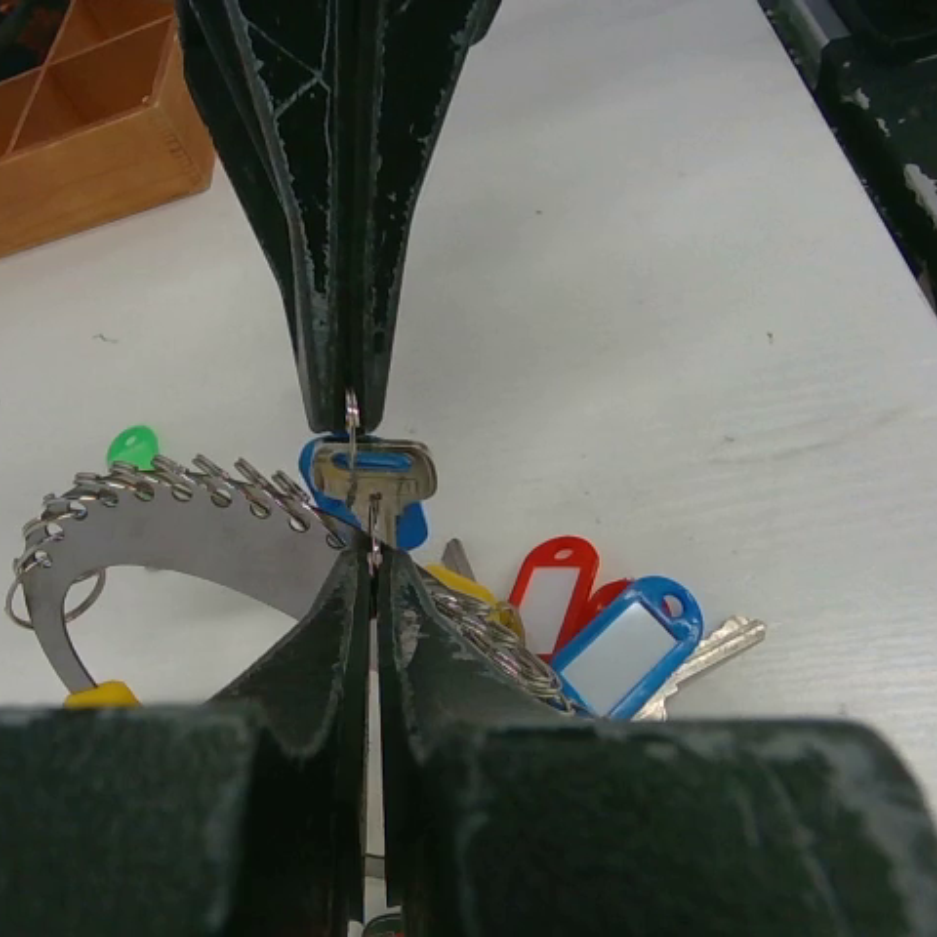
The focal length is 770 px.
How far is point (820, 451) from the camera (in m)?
0.21
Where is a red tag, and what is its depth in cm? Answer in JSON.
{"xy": [553, 586], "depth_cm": 21.4}
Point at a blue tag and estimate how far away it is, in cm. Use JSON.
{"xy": [412, 526], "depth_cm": 14.9}
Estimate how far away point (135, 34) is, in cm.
40.3
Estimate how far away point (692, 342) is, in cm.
24.3
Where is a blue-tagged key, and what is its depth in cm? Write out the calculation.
Pixel: (647, 633)
Edges: (601, 614), (664, 681)
Apparent span = sqrt((664 - 601)**2 + (681 - 614)**2) = 92 px
Physical span ~ 2.1 cm
Depth = focal length * physical span / apparent span = 770 * 2.1 / 92 = 17.6 cm
